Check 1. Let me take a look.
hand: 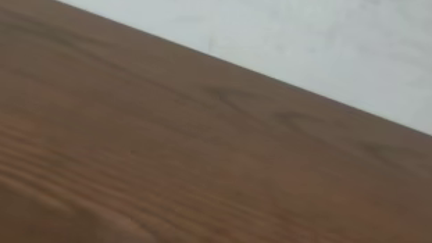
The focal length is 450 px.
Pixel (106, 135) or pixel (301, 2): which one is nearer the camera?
pixel (106, 135)
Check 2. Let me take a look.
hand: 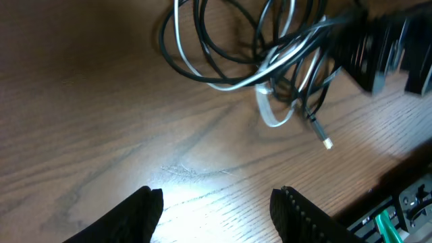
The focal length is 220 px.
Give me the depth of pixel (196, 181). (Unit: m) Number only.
0.237
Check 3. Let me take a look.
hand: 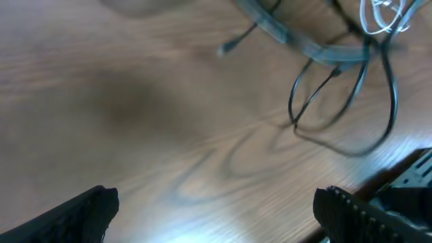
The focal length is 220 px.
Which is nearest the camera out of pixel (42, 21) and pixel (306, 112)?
pixel (42, 21)
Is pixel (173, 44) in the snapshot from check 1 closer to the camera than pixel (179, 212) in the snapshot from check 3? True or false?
False
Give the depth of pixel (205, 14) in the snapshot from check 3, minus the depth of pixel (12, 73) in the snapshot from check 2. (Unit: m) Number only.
0.259
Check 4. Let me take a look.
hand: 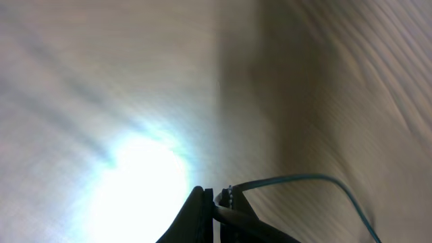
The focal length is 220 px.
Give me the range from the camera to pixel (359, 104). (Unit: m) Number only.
0.236
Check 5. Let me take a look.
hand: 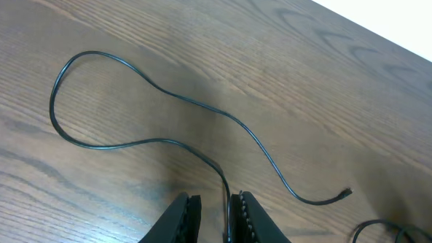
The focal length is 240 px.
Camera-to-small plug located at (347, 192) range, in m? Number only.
0.429
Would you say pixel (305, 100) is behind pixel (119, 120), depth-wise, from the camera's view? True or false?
True
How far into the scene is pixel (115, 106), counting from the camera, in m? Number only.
0.369
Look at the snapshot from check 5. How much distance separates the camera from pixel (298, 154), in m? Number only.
0.429
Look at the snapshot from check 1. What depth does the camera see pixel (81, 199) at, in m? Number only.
0.327
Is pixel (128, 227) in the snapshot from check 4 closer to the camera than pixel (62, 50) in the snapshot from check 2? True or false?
False
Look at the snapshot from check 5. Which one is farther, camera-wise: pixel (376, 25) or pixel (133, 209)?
pixel (376, 25)
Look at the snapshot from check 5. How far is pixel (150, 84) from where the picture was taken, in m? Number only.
0.398
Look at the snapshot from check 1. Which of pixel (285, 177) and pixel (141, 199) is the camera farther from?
pixel (285, 177)
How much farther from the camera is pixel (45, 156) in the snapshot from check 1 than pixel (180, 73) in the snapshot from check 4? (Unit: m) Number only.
0.133
